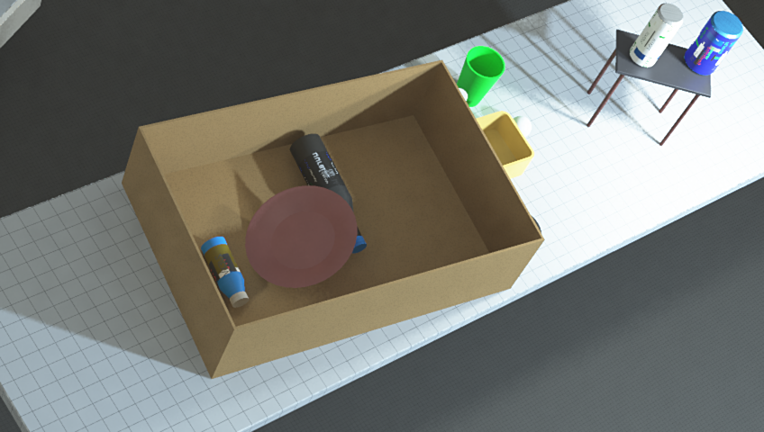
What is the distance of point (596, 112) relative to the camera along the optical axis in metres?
3.294

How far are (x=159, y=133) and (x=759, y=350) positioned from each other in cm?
172.3

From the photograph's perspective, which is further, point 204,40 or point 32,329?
point 204,40

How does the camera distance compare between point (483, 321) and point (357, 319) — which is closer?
point (357, 319)

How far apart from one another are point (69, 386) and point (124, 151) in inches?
43.21

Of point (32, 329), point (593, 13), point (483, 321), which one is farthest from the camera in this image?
point (483, 321)

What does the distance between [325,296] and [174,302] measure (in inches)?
10.52

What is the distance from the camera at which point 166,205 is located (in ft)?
9.115

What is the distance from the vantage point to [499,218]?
119.35 inches

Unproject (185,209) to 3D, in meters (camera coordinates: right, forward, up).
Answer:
(-0.342, 2.945, 0.012)

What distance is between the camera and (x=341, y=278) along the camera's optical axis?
296.3 cm

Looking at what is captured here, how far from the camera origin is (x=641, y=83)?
3.440 meters

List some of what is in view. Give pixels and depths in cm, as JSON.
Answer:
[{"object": "cup", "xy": [480, 73], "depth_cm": 326.5}]

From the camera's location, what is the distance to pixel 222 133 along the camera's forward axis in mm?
2941

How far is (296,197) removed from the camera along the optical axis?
2973 millimetres

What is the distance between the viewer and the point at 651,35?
3.133 meters

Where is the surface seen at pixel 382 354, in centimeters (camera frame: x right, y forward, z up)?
(0.1, 290.7, -23.7)

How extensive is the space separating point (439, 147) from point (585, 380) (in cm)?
84.2
